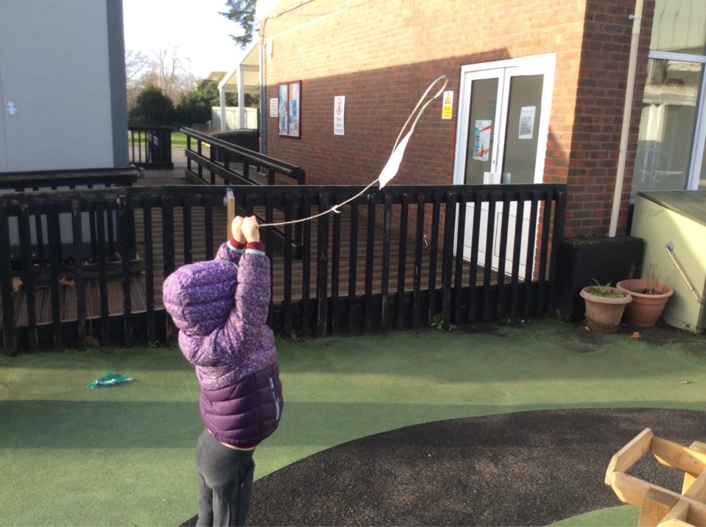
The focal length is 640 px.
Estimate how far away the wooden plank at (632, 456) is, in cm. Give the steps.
Edge pixels: (604, 477), (653, 434)
Actual size ≈ 25.4 cm
Apparent size = √((653 - 604)² + (477 - 434)²) = 65 px
Depth = focal length × actual size / apparent size = 640 × 25.4 / 65 = 250.1 cm
